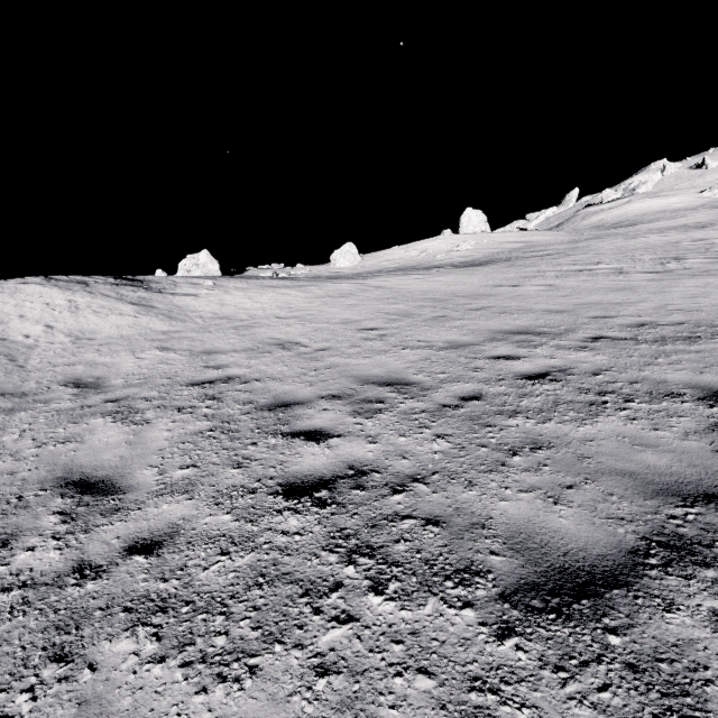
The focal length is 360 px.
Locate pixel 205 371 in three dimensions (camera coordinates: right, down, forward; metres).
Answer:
(-3.18, 0.27, 7.46)

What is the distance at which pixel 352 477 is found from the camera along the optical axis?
360cm

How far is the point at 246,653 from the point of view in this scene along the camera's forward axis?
2029mm

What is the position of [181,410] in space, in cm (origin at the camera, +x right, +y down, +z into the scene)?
(-276, 79, 556)

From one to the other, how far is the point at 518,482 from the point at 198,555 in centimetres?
277

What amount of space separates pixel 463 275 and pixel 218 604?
19.4 m

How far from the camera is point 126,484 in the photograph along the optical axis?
3.77 metres

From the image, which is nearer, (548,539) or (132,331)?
(548,539)

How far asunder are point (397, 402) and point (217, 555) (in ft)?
10.2

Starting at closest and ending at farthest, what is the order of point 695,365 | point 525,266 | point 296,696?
point 296,696, point 695,365, point 525,266

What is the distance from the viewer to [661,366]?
18.4ft

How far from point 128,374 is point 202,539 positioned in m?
5.90

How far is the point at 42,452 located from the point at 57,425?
0.90m

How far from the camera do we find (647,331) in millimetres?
7516

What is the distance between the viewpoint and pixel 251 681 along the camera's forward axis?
1885mm

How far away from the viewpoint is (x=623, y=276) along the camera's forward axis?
14672 millimetres

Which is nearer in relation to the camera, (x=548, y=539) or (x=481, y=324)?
(x=548, y=539)

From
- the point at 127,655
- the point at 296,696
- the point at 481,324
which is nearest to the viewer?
the point at 296,696

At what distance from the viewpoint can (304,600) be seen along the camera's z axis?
2.32 metres

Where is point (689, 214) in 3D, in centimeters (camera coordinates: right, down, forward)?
(4912, -2143, 5338)

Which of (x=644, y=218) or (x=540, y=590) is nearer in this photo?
(x=540, y=590)

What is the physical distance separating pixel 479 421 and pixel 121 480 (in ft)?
13.6

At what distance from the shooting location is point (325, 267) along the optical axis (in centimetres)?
3838
